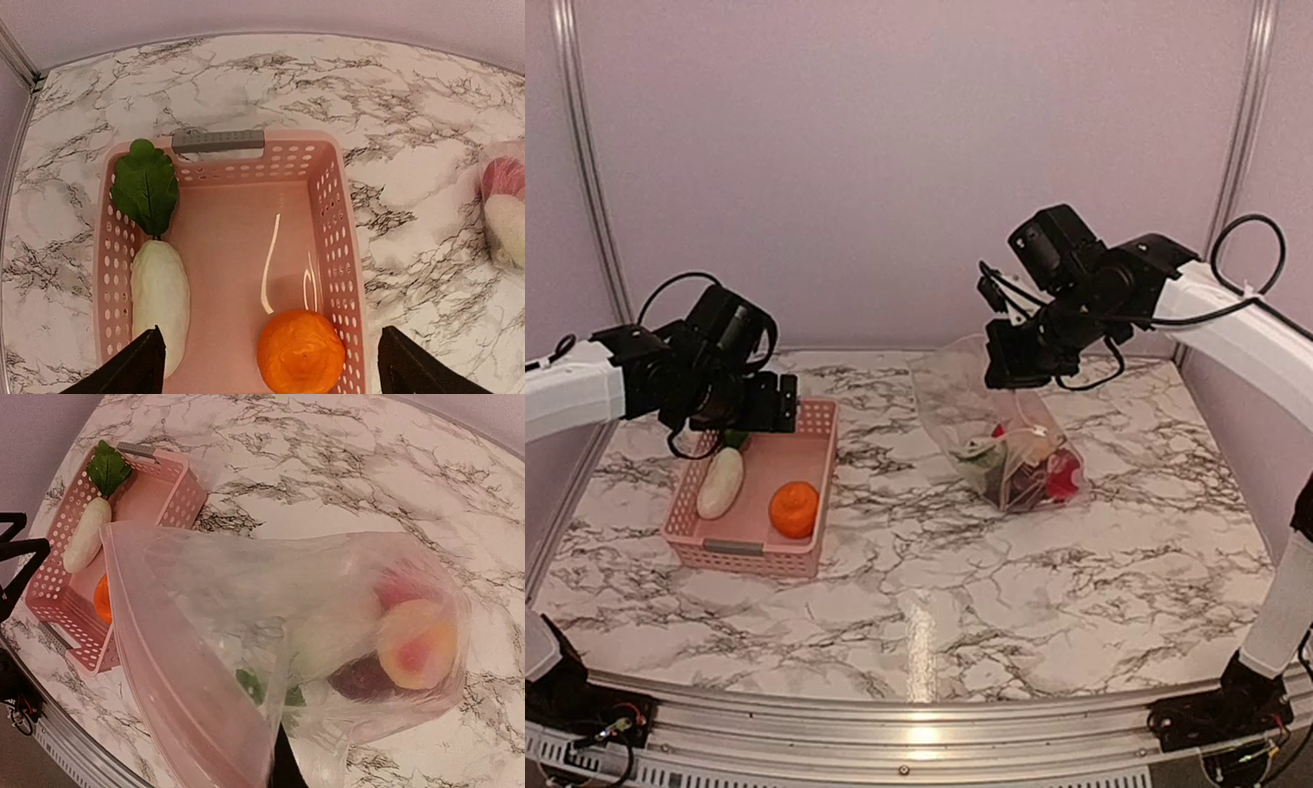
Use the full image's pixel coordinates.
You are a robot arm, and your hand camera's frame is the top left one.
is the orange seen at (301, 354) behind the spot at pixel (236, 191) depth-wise No
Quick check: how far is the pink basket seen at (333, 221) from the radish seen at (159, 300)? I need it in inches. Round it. 7 inches
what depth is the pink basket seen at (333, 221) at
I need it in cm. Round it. 24 centimeters
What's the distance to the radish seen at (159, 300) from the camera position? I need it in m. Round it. 0.21 meters
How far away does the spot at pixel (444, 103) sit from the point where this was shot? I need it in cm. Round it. 37 centimeters
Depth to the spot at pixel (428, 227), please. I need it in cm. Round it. 30 centimeters
